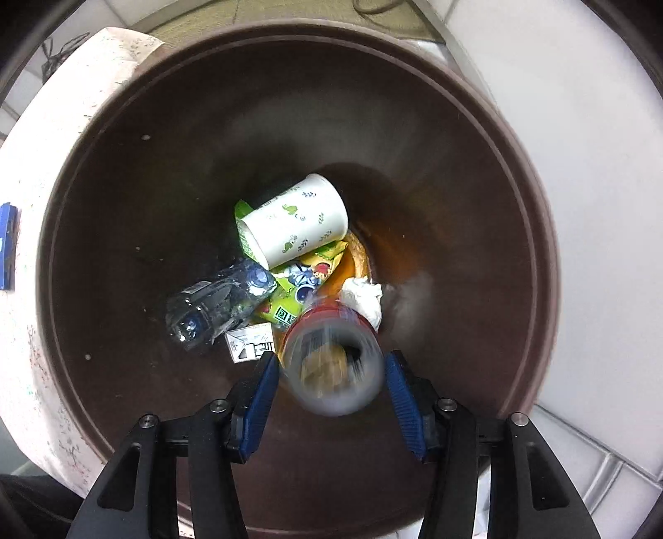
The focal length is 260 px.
Edge to edge, how wide is the cup?
Somewhere near 5.9 cm.

Looking at this photo, what's the depth of the plastic bottle?
Its depth is about 21.1 cm.

